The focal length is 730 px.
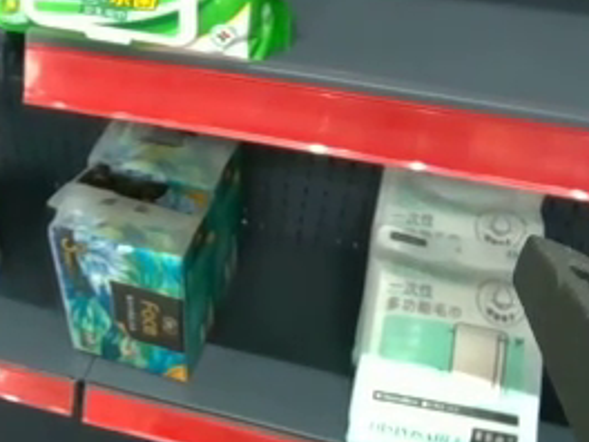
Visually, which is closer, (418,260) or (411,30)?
(411,30)

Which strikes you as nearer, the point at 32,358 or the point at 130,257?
the point at 130,257

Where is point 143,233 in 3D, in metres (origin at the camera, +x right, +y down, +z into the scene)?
(-0.135, 0.012, 0.641)

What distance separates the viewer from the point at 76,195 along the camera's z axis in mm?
653

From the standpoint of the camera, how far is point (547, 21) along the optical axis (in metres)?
0.556

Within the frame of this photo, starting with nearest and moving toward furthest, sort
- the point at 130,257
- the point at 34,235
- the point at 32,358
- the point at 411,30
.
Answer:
the point at 411,30 < the point at 130,257 < the point at 32,358 < the point at 34,235

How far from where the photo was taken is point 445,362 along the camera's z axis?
738 mm

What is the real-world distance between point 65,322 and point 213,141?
0.871ft

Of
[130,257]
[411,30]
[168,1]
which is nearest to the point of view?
[168,1]

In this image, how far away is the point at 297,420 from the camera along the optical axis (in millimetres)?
744

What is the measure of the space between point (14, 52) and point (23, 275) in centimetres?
42.1

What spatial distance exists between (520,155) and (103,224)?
352mm

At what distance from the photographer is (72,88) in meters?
0.482

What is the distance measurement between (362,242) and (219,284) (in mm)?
218

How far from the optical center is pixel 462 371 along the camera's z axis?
73.7 centimetres

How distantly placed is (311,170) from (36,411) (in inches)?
23.14

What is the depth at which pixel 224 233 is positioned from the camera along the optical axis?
76.7 centimetres

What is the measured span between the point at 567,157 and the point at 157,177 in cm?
37.1

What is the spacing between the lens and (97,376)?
0.747 metres

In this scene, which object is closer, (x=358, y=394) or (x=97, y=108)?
(x=97, y=108)

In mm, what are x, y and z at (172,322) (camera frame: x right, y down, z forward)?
(-119, 99, 695)

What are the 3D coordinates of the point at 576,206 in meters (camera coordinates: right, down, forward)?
(0.307, -0.012, 0.875)

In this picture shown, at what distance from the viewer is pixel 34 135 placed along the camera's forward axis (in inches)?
35.05
